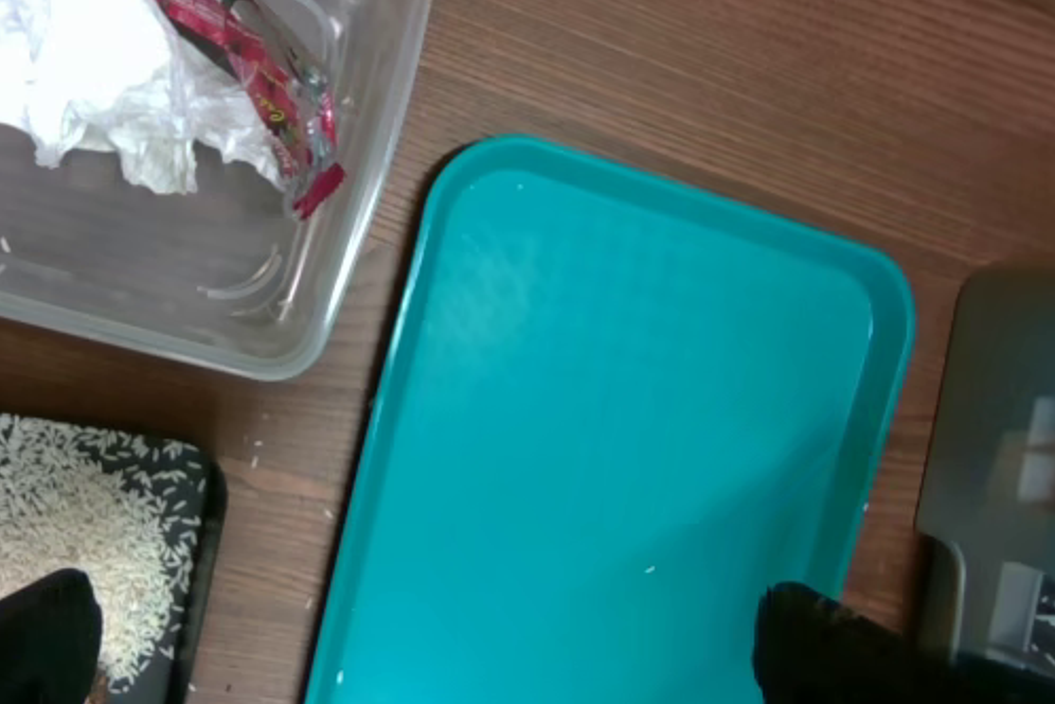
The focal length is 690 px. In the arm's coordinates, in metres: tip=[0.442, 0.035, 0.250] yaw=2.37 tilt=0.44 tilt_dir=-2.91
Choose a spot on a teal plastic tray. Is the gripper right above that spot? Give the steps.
Teal plastic tray: at (651, 342)
Going straight down, the gripper lands at: (302, 385)
Offset right in the image ≈ 0.191 m
Offset up in the image ≈ 0.021 m
Image right, in the arm's axes = (cos(yaw), sin(yaw)) = (cos(2.37), sin(2.37)) = (-0.717, 0.697)
Image up, in the arm's axes = (-sin(yaw), cos(yaw)) = (-0.697, -0.717)
Move = offset right × image right + offset up × image up = 0.191 × (-0.717, 0.697) + 0.021 × (-0.697, -0.717) = (-0.152, 0.118) m
Target = tip + move = (0.442, 0.035) + (-0.152, 0.118) = (0.290, 0.153) m
Distance to move = √((-0.152)² + 0.118²) = 0.192 m
Lined up (within 0.02 m)? 0.192 ≥ 0.02, so no
